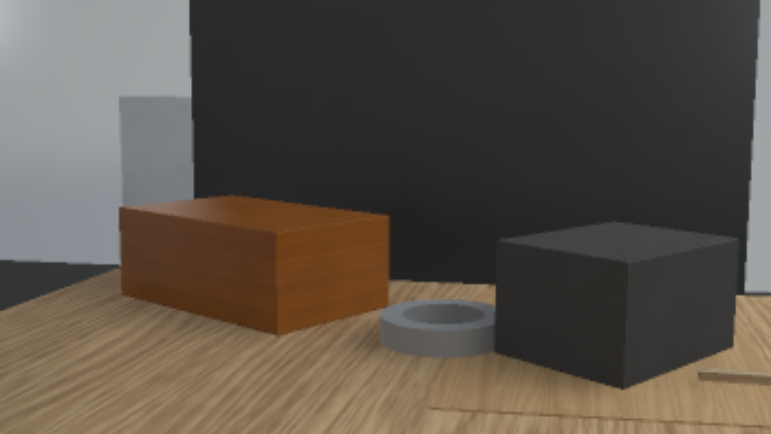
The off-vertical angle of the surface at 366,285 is 0 degrees.
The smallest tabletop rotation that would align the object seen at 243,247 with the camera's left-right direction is 43 degrees.
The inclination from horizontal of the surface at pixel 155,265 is 90 degrees.
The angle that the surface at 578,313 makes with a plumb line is 0 degrees.
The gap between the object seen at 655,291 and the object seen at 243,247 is 188mm.
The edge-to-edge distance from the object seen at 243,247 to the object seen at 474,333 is 69mm.
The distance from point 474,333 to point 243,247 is 242mm.
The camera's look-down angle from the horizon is 8 degrees.
